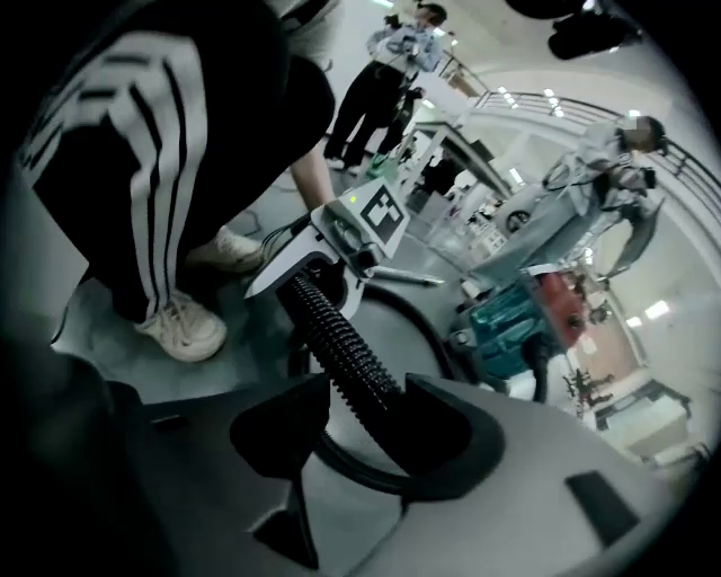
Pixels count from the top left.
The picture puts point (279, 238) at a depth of 52.1 cm.
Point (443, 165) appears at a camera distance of 187.3 cm.
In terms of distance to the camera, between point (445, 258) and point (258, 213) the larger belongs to point (445, 258).
